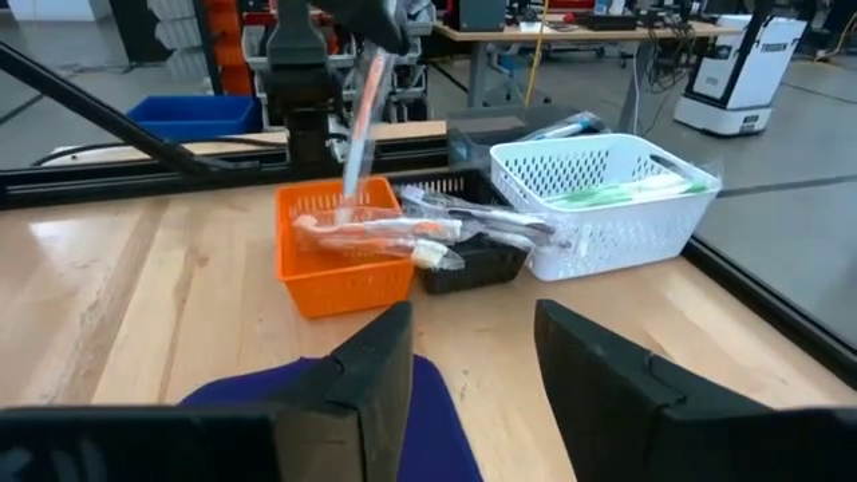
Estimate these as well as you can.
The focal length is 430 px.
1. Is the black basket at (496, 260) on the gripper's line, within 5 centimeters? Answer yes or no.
no
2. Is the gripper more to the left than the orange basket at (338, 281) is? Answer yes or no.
no
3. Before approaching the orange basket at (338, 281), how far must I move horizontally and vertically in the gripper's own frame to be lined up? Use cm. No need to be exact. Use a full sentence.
The in-plane displacement from the gripper axis to the orange basket at (338, 281) amounts to 8 centimeters left and 9 centimeters down.
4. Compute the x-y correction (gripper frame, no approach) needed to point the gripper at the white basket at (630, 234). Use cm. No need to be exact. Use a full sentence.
The sideways and vertical offset from the gripper's axis to the white basket at (630, 234) is 17 centimeters right and 8 centimeters down.
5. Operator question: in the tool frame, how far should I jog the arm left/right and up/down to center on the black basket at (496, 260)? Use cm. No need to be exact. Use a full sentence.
To line the gripper up with the black basket at (496, 260) in its own frame, it should move 5 centimeters right and 9 centimeters down.
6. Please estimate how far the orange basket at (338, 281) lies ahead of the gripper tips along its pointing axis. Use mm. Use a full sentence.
In the pointing direction, the distance still to close between the jaws and the orange basket at (338, 281) is 210 millimeters.
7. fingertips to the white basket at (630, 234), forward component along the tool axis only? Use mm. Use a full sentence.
The gripper's remaining advance to be level with the white basket at (630, 234) is 283 millimeters.
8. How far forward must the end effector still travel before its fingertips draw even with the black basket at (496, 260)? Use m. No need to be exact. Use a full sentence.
In the gripper's forward direction, the gap from the tips to the black basket at (496, 260) measures 0.25 meters.
